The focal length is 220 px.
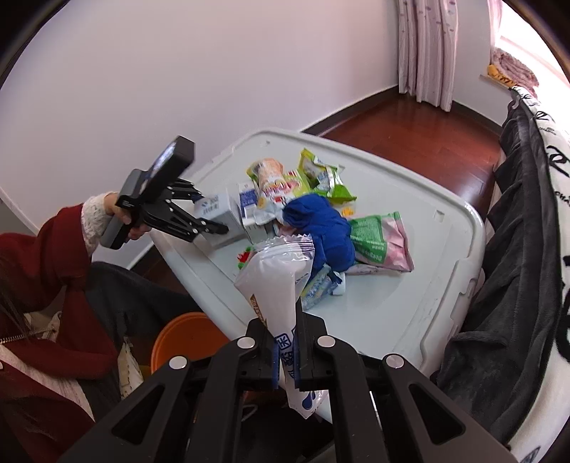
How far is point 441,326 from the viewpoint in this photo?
0.777 feet

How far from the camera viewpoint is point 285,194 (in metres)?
0.339

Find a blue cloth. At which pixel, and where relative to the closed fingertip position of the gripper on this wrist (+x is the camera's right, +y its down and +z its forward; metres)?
(321, 228), offset (0.037, -0.057, 0.114)

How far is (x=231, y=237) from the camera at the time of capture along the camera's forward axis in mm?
355

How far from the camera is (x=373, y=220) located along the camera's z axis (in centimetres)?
28.8

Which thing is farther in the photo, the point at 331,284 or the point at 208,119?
the point at 208,119

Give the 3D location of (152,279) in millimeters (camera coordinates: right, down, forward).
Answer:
(-624, 152, 867)

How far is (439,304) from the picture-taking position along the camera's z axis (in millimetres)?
259

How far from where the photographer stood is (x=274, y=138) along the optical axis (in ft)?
1.817

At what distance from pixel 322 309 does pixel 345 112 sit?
1.299 m

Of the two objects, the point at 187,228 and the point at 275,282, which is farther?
the point at 187,228

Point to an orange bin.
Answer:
(182, 342)

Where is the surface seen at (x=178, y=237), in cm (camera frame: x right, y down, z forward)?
(-14.7, -1.3, 26.8)

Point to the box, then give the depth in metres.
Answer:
(217,210), 0.321 metres

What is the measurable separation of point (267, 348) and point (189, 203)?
43.8 centimetres

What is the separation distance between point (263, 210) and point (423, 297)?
0.921ft

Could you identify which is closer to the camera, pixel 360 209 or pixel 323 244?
pixel 323 244

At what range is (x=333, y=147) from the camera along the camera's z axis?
0.474 meters

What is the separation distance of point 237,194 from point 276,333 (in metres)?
0.412

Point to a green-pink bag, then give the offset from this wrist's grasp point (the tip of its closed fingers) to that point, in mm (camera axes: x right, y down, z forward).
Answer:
(378, 239), offset (118, -46, 142)

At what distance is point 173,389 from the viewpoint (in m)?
0.052

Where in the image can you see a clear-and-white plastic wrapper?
[274, 281]
